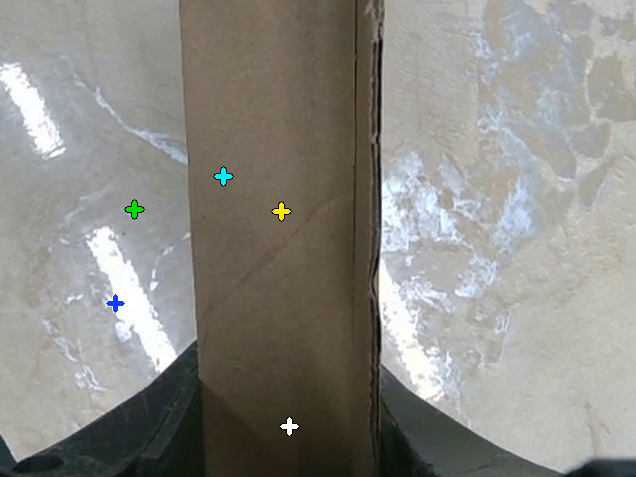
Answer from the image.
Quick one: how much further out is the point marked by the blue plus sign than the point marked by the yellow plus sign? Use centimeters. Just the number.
13.2
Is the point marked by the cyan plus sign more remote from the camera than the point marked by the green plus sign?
no
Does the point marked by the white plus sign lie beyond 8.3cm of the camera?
yes
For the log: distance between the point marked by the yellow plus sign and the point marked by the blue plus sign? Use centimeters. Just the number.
15.6
